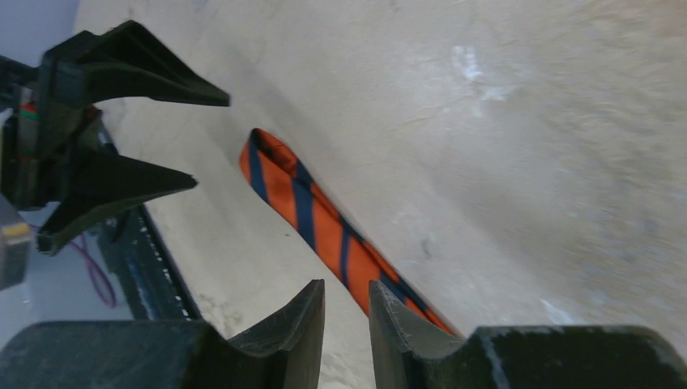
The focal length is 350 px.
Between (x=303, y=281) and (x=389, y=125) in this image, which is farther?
(x=303, y=281)

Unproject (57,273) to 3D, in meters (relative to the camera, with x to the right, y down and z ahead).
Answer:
(-0.554, 0.141, 0.658)

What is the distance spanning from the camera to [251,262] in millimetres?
333

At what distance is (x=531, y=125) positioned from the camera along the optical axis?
0.624 feet

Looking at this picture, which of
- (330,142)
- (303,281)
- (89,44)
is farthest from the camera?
(303,281)

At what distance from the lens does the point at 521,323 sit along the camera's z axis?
0.197 meters

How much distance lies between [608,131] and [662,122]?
0.79 inches

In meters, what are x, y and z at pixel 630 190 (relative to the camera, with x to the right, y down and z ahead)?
(0.134, -0.004, 0.166)

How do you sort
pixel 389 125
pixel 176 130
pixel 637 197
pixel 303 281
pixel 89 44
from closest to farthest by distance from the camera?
pixel 637 197 → pixel 89 44 → pixel 389 125 → pixel 303 281 → pixel 176 130

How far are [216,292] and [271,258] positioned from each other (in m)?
0.099

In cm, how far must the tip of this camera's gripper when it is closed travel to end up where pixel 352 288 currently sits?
10.8

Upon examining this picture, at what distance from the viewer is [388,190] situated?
0.799ft

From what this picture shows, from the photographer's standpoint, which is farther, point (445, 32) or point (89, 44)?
point (445, 32)

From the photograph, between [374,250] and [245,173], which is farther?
[245,173]

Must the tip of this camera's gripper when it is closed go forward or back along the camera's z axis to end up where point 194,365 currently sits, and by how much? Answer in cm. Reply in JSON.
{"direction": "back", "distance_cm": 11.5}

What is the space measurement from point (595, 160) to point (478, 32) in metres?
0.096

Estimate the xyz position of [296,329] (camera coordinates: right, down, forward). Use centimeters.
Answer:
(-1.3, 3.2, 8.5)

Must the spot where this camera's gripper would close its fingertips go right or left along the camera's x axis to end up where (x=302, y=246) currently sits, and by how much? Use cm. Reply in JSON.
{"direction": "left", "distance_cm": 3.7}

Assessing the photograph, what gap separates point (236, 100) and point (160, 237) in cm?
22.4

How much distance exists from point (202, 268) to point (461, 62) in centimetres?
32.8

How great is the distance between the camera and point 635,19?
0.534 ft

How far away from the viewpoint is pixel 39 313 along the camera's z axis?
0.732 metres

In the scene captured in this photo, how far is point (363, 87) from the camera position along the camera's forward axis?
25.3 cm

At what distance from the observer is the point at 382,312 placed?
0.327 ft

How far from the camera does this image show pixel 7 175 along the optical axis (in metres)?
0.186

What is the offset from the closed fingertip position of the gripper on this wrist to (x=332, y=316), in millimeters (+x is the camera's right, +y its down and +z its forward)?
(-11, 57, 131)

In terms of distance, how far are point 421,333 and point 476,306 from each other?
144 millimetres
